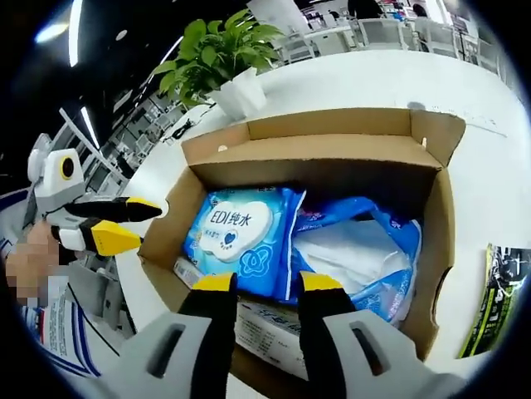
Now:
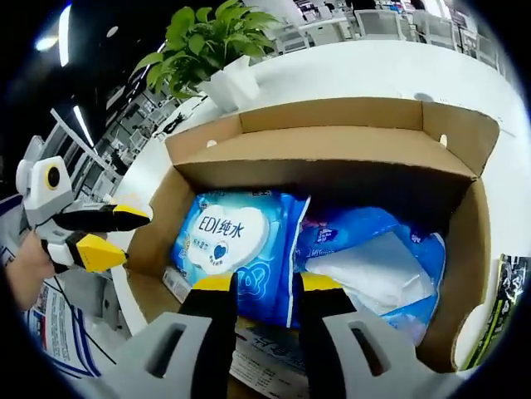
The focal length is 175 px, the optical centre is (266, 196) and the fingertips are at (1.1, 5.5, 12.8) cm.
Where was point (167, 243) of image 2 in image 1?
[179, 235]
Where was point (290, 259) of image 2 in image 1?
[288, 241]
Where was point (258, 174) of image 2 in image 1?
[264, 173]
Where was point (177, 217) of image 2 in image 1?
[192, 211]
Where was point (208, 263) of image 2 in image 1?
[219, 248]
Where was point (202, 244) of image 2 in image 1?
[213, 234]
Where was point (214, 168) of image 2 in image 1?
[226, 168]
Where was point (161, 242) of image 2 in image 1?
[174, 234]
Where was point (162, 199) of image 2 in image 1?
[177, 195]
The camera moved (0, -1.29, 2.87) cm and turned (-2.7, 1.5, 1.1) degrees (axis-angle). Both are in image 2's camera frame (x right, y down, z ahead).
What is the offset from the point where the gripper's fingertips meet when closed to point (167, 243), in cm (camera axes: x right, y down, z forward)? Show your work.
Match in image 1: (179, 235)
Lens distortion: too large to triangulate
Depth by eye ≈ 20.2 cm
Right of the camera ≈ -13.4 cm
Down from the camera ≈ 6.3 cm
From the fingertips = (right, down, depth) - fingertips = (-13.4, 6.3, 20.2) - (1.1, 5.5, 12.8) = (-14.5, 0.8, 7.4) cm
Would the fingertips close on that exact spot? no
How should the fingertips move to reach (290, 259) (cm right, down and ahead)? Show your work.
Match in image 1: (288, 241)
Lens distortion: too large to triangulate
Depth by eye ≈ 10.6 cm
Right of the camera ≈ 1.5 cm
Down from the camera ≈ 4.1 cm
From the fingertips = (right, down, depth) - fingertips = (1.5, 4.1, 10.6) - (1.1, 5.5, 12.8) = (0.4, -1.4, -2.2) cm
Would the fingertips close on that exact spot? maybe
